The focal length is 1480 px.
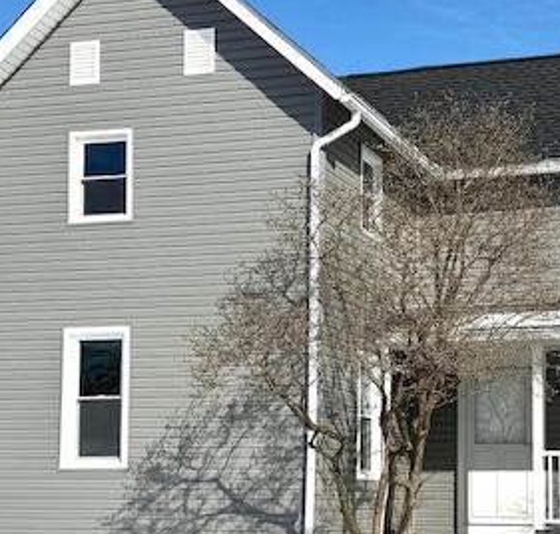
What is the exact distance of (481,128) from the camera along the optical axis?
1830 centimetres

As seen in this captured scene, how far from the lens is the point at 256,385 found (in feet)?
61.3

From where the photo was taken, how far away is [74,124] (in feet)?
66.3

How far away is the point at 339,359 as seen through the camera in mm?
18708

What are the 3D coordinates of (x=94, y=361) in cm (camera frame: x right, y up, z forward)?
(-244, -124, 1986)

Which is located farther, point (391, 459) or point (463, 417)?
point (463, 417)

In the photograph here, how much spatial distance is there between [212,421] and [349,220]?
3.19m

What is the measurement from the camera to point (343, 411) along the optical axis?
756 inches

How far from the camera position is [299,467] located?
60.4 feet

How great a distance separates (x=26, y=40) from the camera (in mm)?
20478

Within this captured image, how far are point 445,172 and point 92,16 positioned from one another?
18.4ft

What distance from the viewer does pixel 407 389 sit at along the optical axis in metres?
17.1

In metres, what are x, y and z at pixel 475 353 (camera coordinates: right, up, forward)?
(2.22, -0.99, 16.76)

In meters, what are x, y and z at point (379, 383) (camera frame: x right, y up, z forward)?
(1.15, -1.34, 17.07)

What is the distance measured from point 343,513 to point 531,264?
3.76 meters

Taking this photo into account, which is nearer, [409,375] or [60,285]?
[409,375]

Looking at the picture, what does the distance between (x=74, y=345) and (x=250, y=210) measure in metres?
3.06

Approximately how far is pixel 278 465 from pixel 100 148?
4.99 metres

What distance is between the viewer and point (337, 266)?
17726mm

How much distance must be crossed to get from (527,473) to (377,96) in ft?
24.7
